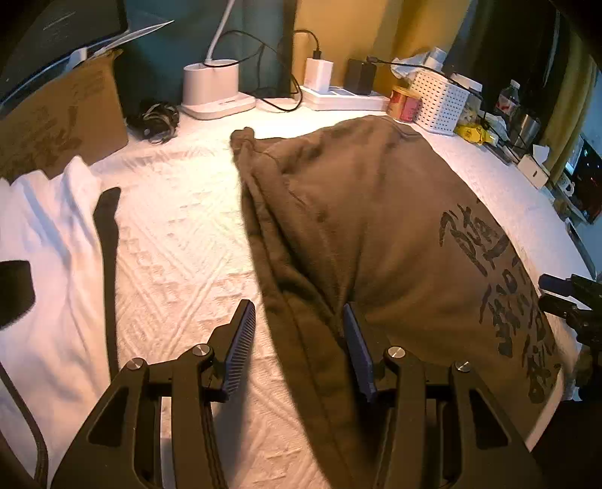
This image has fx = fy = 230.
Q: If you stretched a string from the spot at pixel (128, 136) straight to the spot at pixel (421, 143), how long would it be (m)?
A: Estimated: 0.391 meters.
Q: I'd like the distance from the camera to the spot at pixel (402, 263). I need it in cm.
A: 13.7 centimeters or so.
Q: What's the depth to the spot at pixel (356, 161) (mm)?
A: Estimated at 191 millimeters.
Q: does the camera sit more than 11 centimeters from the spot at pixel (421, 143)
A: Yes
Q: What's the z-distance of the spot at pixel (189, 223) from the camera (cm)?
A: Around 15.4 centimeters.
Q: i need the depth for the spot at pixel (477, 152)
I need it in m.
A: About 0.348 meters from the camera.
